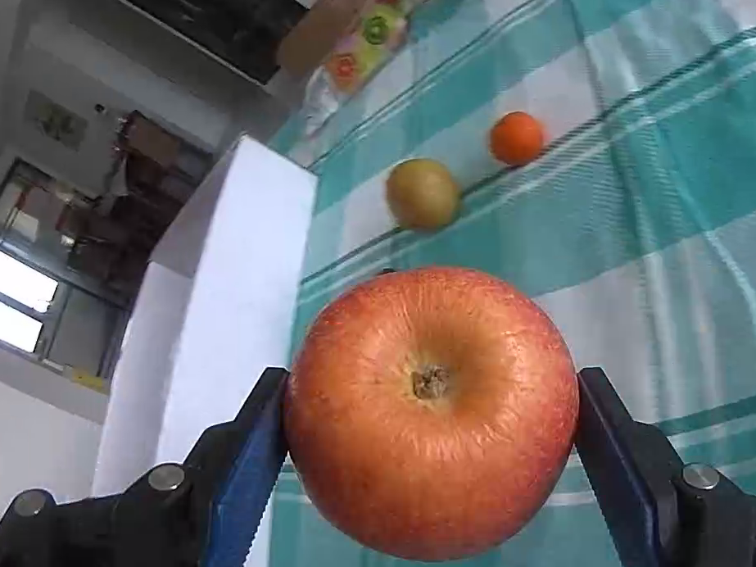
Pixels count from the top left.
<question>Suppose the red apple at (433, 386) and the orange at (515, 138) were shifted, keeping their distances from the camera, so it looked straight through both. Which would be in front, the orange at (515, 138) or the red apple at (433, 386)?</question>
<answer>the red apple</answer>
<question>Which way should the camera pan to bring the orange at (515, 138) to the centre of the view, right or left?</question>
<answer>right</answer>
